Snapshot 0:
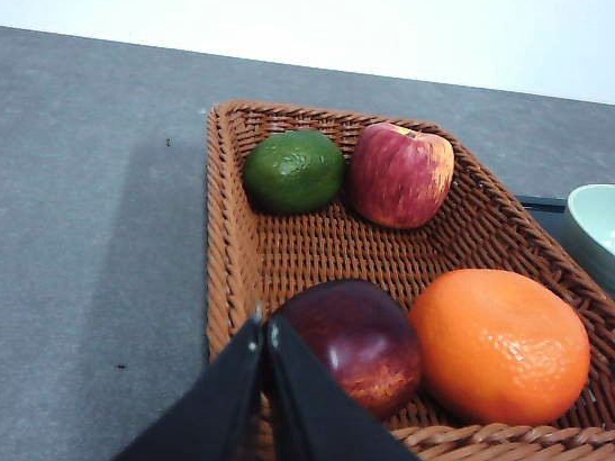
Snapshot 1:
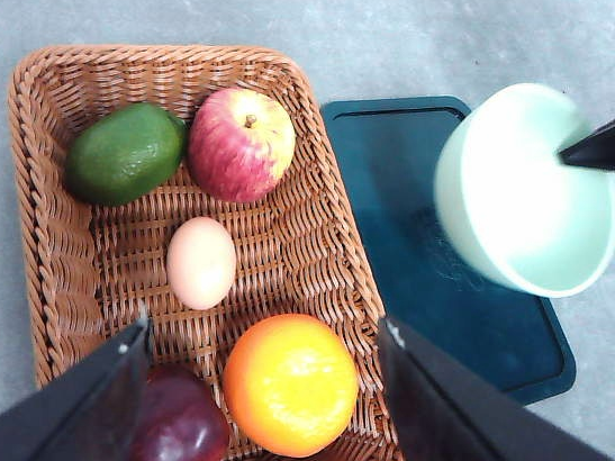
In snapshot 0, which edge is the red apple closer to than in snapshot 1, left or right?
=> Right.
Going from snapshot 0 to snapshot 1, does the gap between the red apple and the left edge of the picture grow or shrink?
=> Shrink.
